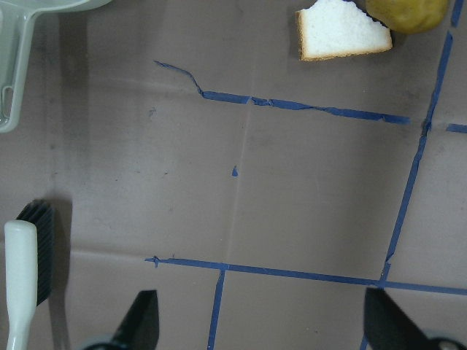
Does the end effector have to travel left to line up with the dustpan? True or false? True.
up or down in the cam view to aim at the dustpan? Go up to aim at the dustpan.
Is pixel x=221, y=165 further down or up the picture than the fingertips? In the picture, pixel x=221, y=165 appears further up.
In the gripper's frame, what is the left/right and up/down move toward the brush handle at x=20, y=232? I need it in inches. The in-plane displacement from the gripper axis to the brush handle at x=20, y=232 amounts to 10.8 inches left and 1.6 inches down.
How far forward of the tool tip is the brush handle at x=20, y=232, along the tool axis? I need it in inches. It's 9.7 inches.
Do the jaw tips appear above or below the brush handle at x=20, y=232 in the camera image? The jaw tips appear below the brush handle at x=20, y=232 in the camera image.
